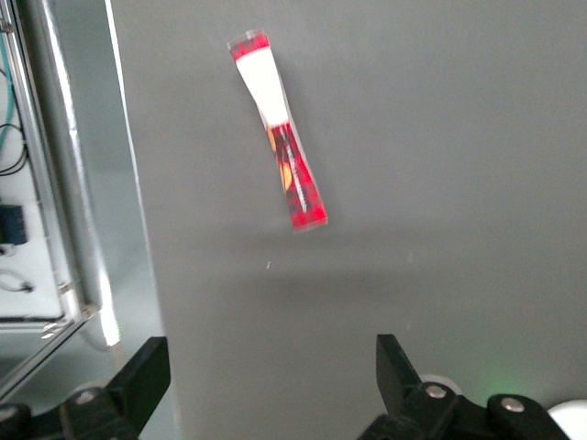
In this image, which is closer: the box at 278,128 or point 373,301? the box at 278,128
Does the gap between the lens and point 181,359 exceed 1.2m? no
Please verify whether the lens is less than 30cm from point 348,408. no
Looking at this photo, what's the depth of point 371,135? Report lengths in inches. Depth: 19.0in.
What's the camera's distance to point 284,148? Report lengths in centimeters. Roughly 38.4cm.
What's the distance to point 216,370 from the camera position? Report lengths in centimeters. The camera is 59.1cm from point 216,370.
